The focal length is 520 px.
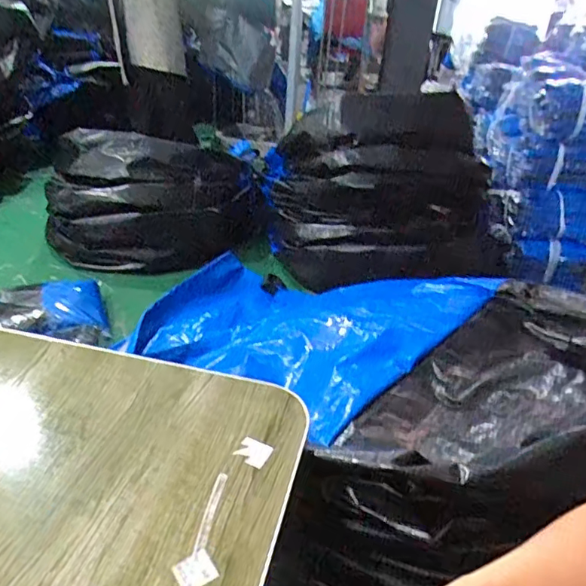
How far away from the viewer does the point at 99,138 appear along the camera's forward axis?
171.3cm

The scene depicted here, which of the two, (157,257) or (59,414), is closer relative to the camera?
(59,414)

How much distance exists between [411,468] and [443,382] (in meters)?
0.367

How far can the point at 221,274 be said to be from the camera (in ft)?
4.455

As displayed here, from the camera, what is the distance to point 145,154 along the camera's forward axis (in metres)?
1.717

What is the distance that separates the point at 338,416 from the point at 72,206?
1.310 metres

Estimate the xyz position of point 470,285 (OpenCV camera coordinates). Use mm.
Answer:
(371, -15, 1097)

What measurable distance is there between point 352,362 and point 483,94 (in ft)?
6.062

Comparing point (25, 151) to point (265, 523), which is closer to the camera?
point (265, 523)

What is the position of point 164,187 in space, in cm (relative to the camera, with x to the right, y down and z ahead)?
(-42.6, -35.1, 174.2)

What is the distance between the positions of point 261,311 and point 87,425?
0.734 m

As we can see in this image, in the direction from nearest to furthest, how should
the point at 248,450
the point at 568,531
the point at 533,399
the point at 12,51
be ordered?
the point at 568,531 → the point at 248,450 → the point at 533,399 → the point at 12,51

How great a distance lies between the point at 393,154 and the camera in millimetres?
1523

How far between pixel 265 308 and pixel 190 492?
817 mm

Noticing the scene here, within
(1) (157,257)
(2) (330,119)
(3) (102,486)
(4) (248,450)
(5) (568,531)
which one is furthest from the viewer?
(1) (157,257)

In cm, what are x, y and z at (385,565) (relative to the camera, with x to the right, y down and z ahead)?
(9.6, 28.2, 54.3)

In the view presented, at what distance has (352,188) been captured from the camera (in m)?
1.637

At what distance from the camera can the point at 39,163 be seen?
2.310 meters

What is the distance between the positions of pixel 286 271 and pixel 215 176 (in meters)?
0.409

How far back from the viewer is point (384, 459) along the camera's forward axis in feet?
1.769

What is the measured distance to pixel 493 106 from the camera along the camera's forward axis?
2.286m

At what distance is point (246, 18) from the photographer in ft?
8.247

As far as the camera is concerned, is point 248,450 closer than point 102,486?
No
